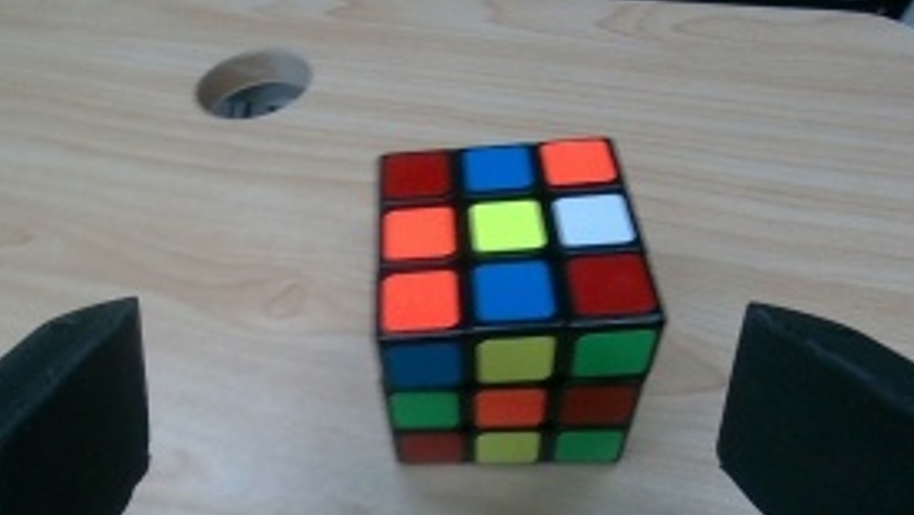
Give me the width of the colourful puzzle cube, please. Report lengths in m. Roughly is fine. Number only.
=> 0.05
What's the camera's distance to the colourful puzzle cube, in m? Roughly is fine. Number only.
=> 0.14
